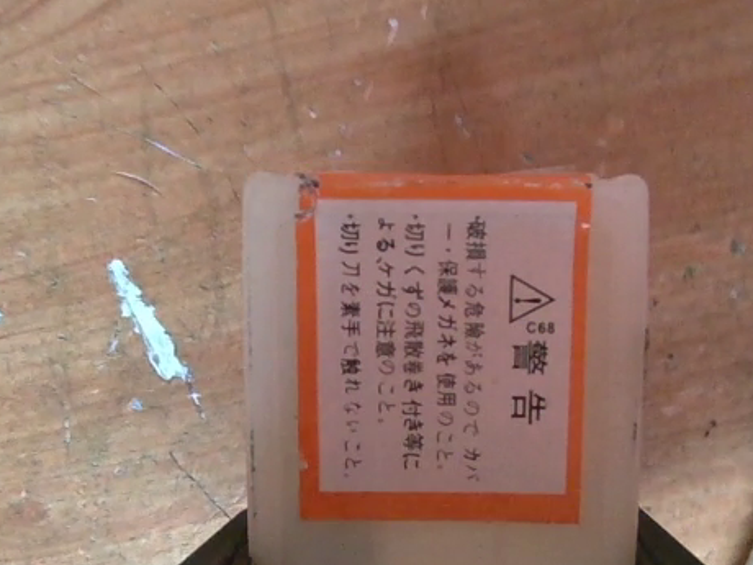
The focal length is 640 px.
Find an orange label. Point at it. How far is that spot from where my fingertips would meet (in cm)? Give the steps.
Where the fingertips would meet: at (444, 537), depth ≈ 9.6 cm
Orange label: at (441, 284), depth ≈ 7.3 cm
Ahead = object depth − fingertip depth = 7.3 − 9.6 = -2.3 cm
Right of the fingertips ≈ -0.1 cm
Down from the fingertips ≈ -3.7 cm
Total distance = √(ahead² + right² + down²) = √((-2.3)² + (-0.1)² + (-3.7)²) = 4.4 cm
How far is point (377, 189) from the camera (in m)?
0.073
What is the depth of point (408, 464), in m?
0.073
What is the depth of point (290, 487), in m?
0.074
